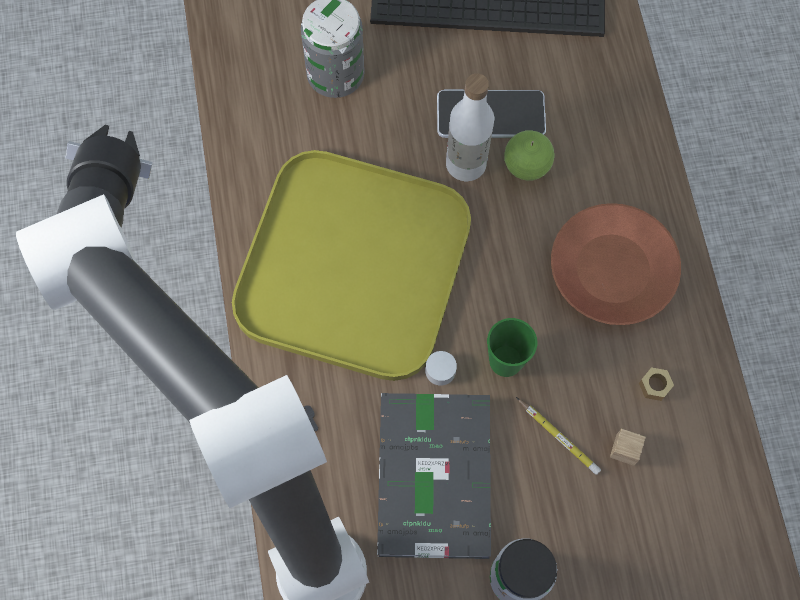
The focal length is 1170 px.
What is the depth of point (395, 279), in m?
1.66
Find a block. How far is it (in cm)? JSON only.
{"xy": [627, 447], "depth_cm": 155.2}
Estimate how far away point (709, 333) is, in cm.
164.3
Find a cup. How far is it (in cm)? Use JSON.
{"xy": [510, 346], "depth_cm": 162.9}
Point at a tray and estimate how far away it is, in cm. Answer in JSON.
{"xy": [352, 265], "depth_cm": 166.9}
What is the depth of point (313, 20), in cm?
163.6
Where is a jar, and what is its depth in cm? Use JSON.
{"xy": [333, 47], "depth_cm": 162.8}
